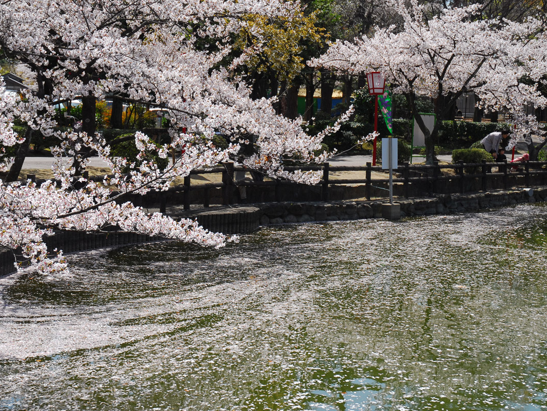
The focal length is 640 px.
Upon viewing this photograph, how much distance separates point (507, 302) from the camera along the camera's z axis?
789cm

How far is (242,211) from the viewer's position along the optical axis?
1252 cm

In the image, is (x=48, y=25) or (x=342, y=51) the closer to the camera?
(x=48, y=25)

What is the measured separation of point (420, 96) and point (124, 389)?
3310cm

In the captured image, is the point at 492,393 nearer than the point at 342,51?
Yes

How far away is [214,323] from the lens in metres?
6.87

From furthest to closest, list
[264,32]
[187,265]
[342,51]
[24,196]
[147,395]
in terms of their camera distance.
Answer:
[342,51], [264,32], [187,265], [24,196], [147,395]

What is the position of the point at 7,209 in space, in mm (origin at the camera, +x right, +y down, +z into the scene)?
(-2993, 41, 7148)

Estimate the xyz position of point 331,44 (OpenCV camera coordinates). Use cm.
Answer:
(195, -536, 2134)

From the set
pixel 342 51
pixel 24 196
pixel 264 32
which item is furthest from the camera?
pixel 342 51

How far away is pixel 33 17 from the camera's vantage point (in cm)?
904

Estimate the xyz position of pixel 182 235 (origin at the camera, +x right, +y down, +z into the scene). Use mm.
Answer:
(-1206, 393, 8411)

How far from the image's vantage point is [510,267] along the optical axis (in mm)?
9931

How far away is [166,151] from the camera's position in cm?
788

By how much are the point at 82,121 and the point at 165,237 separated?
10.8 feet

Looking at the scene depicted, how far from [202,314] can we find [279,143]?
5320 millimetres

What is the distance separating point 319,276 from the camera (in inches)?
359

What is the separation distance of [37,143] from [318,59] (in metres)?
10.2

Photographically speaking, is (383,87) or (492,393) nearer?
(492,393)

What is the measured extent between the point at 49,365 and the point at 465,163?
16.9m

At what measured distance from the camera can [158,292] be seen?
7.97 m

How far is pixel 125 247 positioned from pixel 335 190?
6.39 meters

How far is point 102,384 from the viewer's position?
521 centimetres
